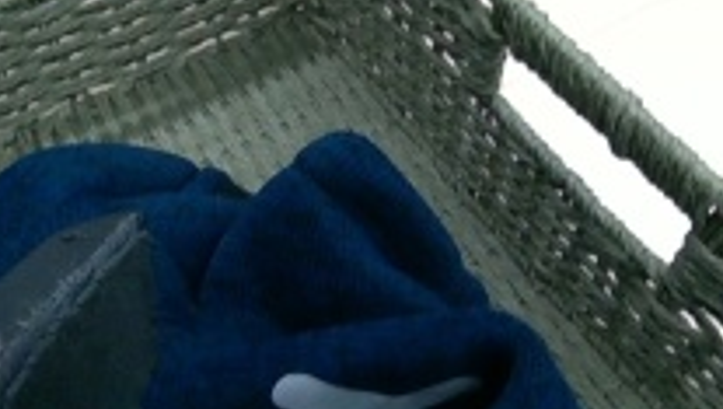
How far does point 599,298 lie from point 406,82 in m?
0.116

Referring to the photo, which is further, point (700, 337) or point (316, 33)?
point (316, 33)

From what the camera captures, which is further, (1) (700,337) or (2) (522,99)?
(2) (522,99)

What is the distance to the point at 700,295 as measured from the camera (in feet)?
0.666

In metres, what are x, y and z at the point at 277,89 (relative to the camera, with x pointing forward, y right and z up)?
(0.352, -0.039, 0.053)

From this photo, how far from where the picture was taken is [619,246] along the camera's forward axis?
0.229m

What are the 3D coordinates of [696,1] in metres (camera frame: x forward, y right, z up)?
(0.386, 0.173, 0.104)

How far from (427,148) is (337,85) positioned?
5.7 cm

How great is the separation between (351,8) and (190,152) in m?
0.094

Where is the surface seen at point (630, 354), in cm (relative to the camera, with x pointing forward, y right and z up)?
(25.6, 9.2, -5.1)

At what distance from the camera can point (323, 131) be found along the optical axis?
1.108 feet

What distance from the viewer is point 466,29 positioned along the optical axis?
24.1 cm

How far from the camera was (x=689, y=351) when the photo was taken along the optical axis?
22.6 centimetres

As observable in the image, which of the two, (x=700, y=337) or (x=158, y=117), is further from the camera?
(x=158, y=117)

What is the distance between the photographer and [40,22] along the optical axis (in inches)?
12.31

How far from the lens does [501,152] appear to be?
26.7cm

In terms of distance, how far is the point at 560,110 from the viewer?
34.8 centimetres

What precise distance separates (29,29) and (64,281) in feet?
0.885

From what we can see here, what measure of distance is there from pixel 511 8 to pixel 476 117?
61mm

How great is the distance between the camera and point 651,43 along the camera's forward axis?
0.370 metres

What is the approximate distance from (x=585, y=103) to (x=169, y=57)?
0.217m
